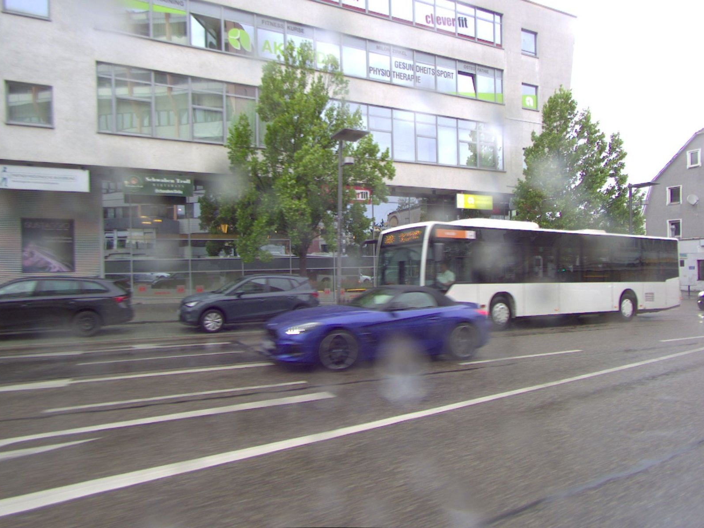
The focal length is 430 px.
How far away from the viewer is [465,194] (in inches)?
1098

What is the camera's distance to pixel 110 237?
65.3ft

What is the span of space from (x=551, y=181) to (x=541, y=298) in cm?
1632

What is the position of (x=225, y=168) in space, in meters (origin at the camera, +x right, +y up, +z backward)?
(-6.14, 4.43, -20.69)

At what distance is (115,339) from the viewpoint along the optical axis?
1014 centimetres

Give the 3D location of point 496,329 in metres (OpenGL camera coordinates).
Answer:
(2.66, -1.17, -8.15)

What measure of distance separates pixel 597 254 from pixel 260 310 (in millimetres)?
13186

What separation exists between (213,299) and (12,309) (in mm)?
4536

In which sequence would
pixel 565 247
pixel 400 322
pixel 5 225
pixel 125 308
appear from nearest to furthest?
1. pixel 400 322
2. pixel 125 308
3. pixel 565 247
4. pixel 5 225

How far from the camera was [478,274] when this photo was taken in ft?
38.9

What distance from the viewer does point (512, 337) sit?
10032 millimetres

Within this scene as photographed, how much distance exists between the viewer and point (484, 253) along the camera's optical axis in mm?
11821

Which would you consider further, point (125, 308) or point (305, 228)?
point (305, 228)

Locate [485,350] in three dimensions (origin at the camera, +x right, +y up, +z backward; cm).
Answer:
(246, -153, -809)

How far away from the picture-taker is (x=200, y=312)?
1130 centimetres

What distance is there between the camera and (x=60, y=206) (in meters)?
19.0

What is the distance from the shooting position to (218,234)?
2219 centimetres

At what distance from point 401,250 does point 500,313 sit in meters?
4.76

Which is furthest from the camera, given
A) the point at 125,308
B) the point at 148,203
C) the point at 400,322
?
the point at 148,203

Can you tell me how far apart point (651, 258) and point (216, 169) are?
18732 mm

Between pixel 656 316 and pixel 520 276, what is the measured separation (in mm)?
4843

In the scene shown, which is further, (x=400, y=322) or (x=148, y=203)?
(x=148, y=203)

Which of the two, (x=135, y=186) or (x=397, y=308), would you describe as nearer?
(x=397, y=308)
